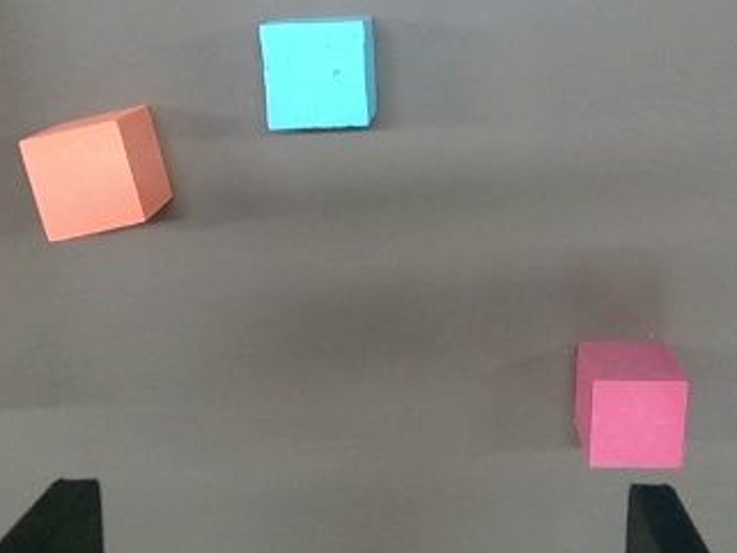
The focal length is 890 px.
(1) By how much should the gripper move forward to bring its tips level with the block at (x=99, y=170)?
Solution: 34.9 centimeters
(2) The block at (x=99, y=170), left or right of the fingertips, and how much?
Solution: left: 17.7 centimeters
